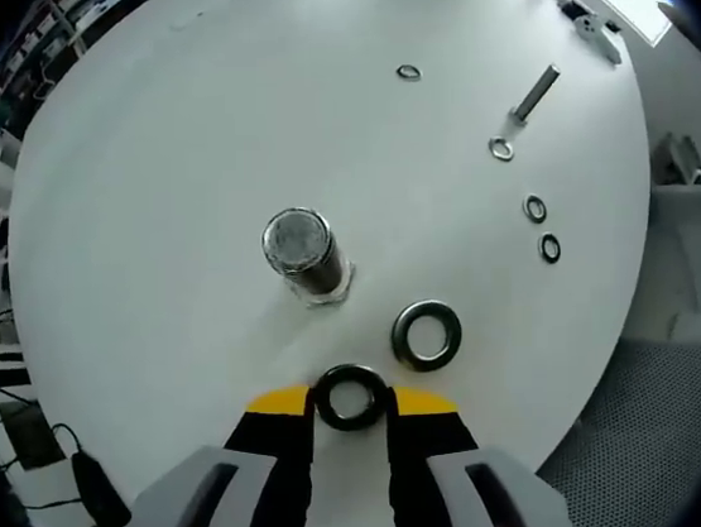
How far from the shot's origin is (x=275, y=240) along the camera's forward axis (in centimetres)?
7.0

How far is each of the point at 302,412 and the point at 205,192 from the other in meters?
0.136

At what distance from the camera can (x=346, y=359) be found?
5.00 inches

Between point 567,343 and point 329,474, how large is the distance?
16.7cm

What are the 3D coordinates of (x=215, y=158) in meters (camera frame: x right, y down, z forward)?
(-0.088, -0.069, 0.149)

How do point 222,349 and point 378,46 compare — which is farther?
point 378,46

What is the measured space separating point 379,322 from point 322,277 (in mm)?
57

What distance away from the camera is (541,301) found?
131mm

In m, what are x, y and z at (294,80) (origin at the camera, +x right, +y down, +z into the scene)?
(-0.040, -0.136, 0.162)

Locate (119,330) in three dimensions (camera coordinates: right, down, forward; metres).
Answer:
(-0.158, 0.044, 0.128)

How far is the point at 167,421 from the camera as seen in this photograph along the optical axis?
117 millimetres

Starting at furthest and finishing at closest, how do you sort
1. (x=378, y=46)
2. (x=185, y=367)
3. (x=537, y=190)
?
1. (x=378, y=46)
2. (x=537, y=190)
3. (x=185, y=367)

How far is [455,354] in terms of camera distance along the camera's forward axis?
12.6 centimetres

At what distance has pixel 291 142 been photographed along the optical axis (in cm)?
15.0

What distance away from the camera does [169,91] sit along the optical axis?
0.548 feet

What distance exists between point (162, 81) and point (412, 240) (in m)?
0.283

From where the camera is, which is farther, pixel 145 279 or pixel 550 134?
pixel 550 134

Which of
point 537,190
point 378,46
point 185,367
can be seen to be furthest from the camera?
point 378,46

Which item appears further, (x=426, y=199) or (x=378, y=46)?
(x=378, y=46)

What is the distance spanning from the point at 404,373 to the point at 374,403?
22 millimetres

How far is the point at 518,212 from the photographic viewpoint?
0.465 feet

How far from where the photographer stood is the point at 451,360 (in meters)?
0.126

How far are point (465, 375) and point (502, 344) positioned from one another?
0.028 m
